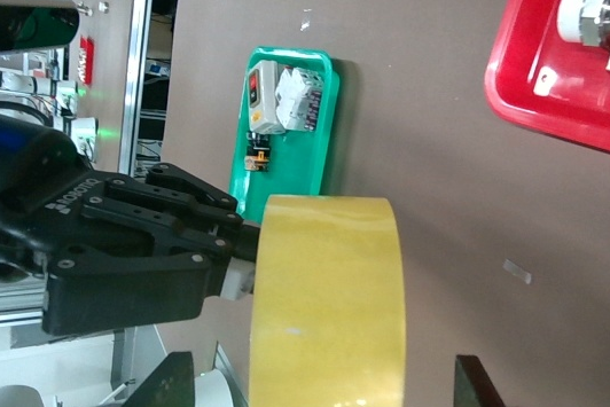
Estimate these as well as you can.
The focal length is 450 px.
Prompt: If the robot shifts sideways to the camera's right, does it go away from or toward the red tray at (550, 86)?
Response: toward

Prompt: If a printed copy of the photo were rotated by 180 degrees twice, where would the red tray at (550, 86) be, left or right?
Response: right

